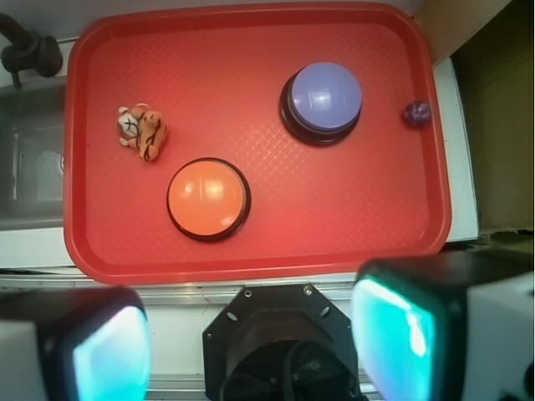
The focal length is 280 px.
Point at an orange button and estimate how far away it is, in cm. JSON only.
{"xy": [209, 194], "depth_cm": 27.4}
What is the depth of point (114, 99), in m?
0.33
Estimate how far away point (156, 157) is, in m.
0.32
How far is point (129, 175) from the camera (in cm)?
32.0
